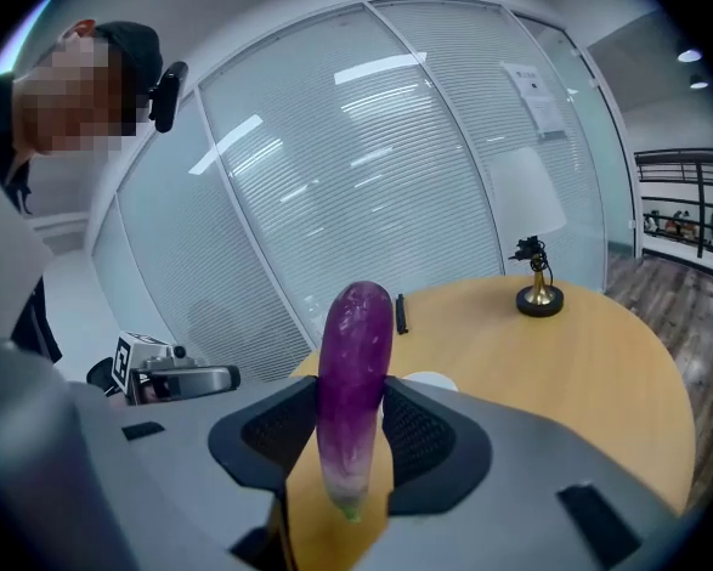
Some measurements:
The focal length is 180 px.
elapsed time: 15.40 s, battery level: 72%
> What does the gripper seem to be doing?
Holding a purple vegetable
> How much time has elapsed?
15.40 s
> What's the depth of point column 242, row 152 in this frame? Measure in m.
0.69 metres
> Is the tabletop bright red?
No
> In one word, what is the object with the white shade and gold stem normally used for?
Lighting
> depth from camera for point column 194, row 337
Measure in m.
1.01 metres
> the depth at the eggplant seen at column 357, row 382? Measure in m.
0.10 metres
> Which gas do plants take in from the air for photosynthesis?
Carbon dioxide
